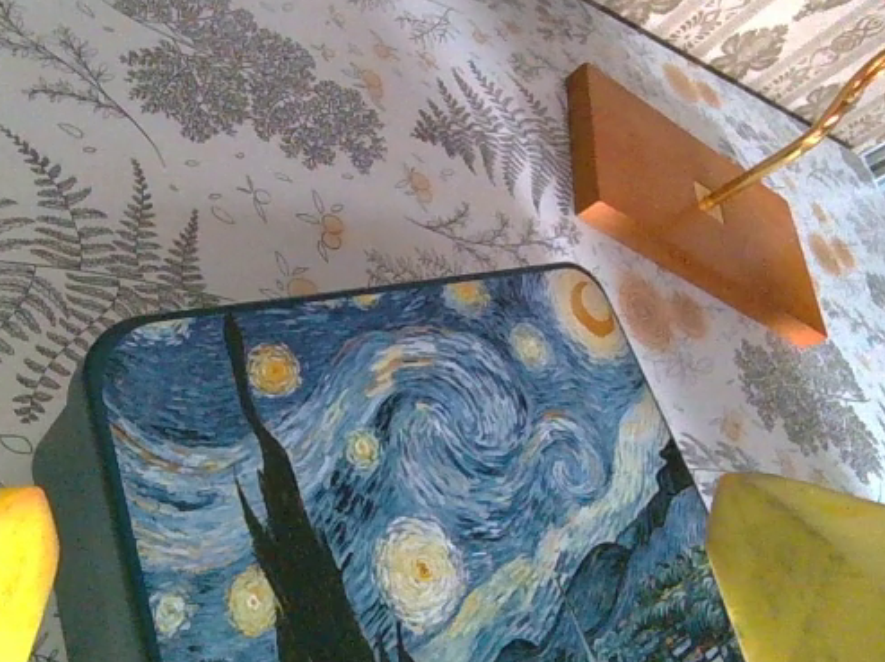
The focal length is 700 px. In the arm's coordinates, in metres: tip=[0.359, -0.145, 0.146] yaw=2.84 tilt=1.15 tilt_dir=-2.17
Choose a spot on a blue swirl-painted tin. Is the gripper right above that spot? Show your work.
Blue swirl-painted tin: at (397, 458)
Where the gripper would land: (225, 580)
Offset right in the image ≈ 0.039 m
Offset up in the image ≈ 0.030 m
Image right, in the arm's axes = (cos(yaw), sin(yaw)) = (cos(2.84), sin(2.84)) = (-0.955, 0.297)
Image up, in the arm's axes = (-sin(yaw), cos(yaw)) = (-0.297, -0.955)
Move = offset right × image right + offset up × image up = 0.039 × (-0.955, 0.297) + 0.030 × (-0.297, -0.955) = (-0.046, -0.017) m
Target = tip + move = (0.359, -0.145) + (-0.046, -0.017) = (0.313, -0.162) m
Length of the move = √((-0.046)² + (-0.017)²) = 0.049 m
Lined up (within 0.02 m)? 0.049 ≥ 0.02, so no
